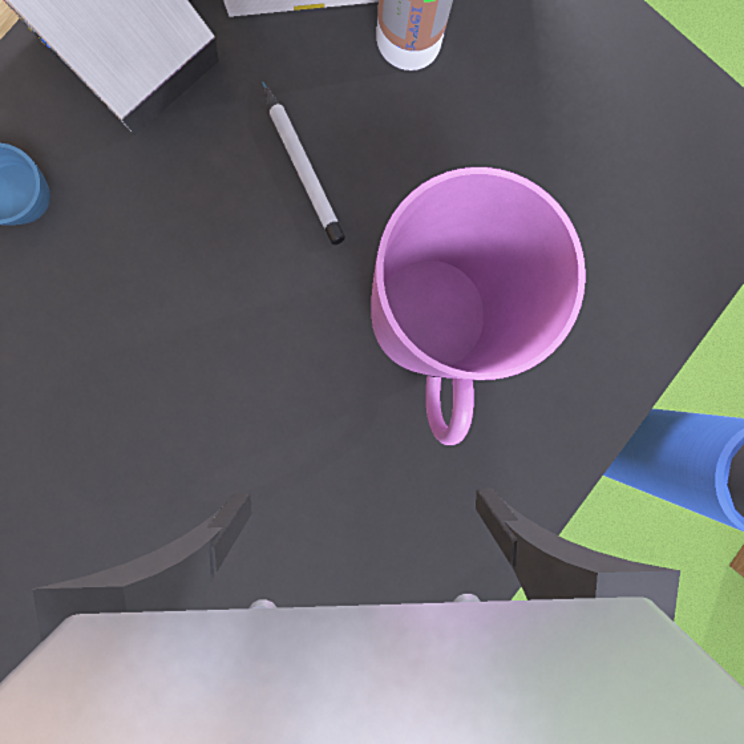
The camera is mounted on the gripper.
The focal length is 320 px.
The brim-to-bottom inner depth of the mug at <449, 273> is 10 centimetres.
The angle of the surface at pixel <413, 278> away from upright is 90 degrees.
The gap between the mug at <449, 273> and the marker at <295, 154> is 4 centimetres.
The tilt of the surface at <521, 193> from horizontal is 89 degrees.
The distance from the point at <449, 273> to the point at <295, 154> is 14 centimetres.
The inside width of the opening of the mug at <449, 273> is 9 centimetres.
